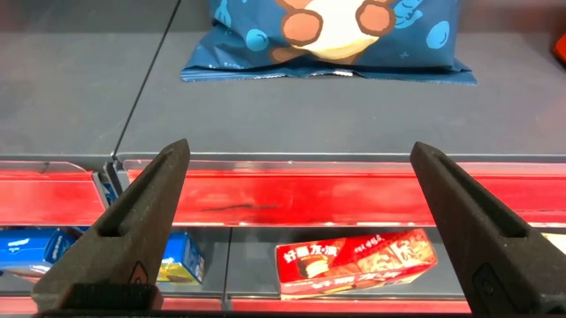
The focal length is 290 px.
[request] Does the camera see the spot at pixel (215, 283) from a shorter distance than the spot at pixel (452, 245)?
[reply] Nope
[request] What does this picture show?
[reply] It shows dark grey shelves with red edge strips, holding a blue bag above and some colourful boxes below, with two dark gripper fingers in the foreground.
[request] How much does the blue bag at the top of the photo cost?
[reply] The photo doesn't show a price for the blue bag, so I can't tell.
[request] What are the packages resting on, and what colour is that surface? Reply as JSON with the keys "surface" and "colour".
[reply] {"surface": "shelves", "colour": "dark grey"}
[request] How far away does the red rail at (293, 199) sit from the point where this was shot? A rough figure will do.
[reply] 0.18 metres
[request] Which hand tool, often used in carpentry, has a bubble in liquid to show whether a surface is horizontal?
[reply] A spirit level
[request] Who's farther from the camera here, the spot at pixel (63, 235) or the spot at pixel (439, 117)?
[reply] The spot at pixel (63, 235)
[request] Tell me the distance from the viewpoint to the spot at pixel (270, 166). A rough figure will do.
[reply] 0.17 metres
